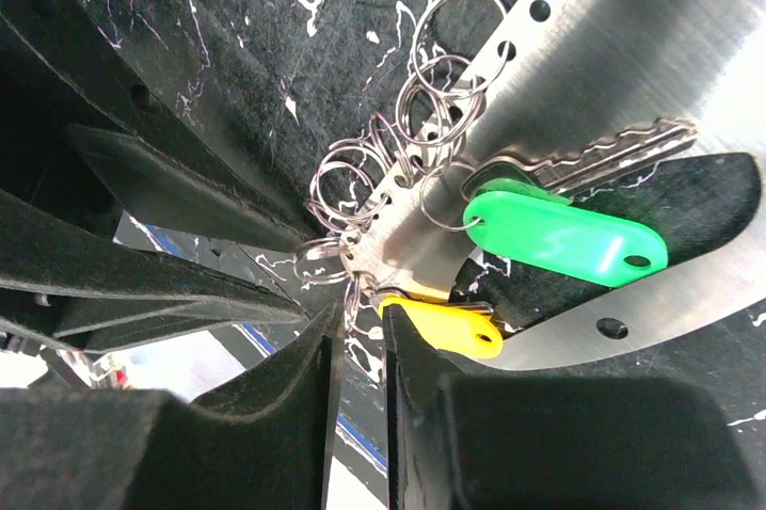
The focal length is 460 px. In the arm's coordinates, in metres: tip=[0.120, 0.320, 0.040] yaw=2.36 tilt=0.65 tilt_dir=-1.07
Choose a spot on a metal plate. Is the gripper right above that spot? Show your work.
Metal plate: pixel (624, 62)
Going straight down, the gripper lands at: (400, 273)
Offset right in the image ~ 0.050 m
Offset up in the image ~ 0.080 m
Image right, in the arm's axes = (cos(yaw), sin(yaw)) = (cos(2.36), sin(2.36)) = (-0.710, 0.704)
Image up, in the arm's axes = (-sin(yaw), cos(yaw)) = (-0.704, -0.710)
Move = offset right * image right + offset up * image up = 0.050 * (-0.710, 0.704) + 0.080 * (-0.704, -0.710) = (-0.092, -0.022) m
Goal = tip + move = (0.120, 0.320) + (-0.092, -0.022) = (0.028, 0.298) m
Length of the move = sqrt((-0.092)**2 + (-0.022)**2) = 0.095 m
Lined up (within 0.02 m)? 0.095 >= 0.02, so no
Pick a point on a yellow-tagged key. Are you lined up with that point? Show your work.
Yellow-tagged key: pixel (458, 331)
Going straight down, the gripper lands at: (400, 273)
Offset right in the image ~ 0.025 m
Offset up in the image ~ -0.013 m
Image right, in the arm's axes = (cos(yaw), sin(yaw)) = (cos(2.36), sin(2.36)) = (-0.710, 0.704)
Image up, in the arm's axes = (-sin(yaw), cos(yaw)) = (-0.704, -0.710)
Move = offset right * image right + offset up * image up = 0.025 * (-0.710, 0.704) + (-0.013) * (-0.704, -0.710) = (-0.009, 0.027) m
Goal = tip + move = (0.120, 0.320) + (-0.009, 0.027) = (0.111, 0.347) m
Length of the move = sqrt((-0.009)**2 + 0.027**2) = 0.028 m
Lined up (within 0.02 m)? 0.028 >= 0.02, so no
